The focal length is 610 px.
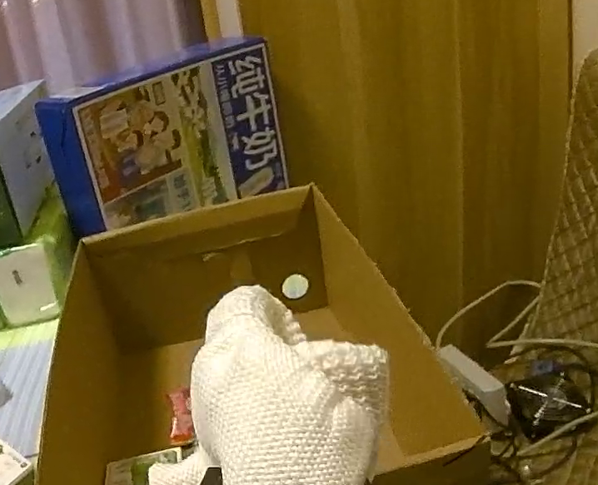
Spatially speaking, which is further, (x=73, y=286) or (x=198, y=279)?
(x=198, y=279)

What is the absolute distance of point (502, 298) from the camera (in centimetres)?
106.5

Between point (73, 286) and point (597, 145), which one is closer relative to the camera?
point (73, 286)

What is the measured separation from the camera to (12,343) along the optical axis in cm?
63.8

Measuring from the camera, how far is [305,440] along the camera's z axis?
0.115 m

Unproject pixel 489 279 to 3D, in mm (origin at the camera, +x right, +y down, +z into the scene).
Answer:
(334, 60, 1064)

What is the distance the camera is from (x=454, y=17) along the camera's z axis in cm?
85.6

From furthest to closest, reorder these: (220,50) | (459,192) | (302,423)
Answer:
(459,192), (220,50), (302,423)

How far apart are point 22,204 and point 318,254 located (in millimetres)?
332

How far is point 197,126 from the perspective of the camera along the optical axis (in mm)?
726

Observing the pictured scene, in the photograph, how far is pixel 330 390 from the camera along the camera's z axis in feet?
0.398

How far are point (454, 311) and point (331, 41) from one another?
510 mm

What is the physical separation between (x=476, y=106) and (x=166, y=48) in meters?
0.951

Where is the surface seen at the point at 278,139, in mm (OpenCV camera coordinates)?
(-26, -137, 820)

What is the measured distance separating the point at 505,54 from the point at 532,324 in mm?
442

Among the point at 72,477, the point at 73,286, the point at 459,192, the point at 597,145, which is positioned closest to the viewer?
the point at 72,477

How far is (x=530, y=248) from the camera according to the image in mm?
1058

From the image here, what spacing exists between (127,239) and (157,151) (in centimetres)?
18.7

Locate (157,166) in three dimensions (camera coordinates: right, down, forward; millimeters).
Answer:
(-159, -88, 696)

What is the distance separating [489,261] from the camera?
104.9cm

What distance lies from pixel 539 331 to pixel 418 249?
0.801 feet

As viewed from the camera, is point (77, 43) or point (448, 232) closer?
point (448, 232)

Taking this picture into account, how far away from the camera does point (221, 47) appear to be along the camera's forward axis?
2.425 feet
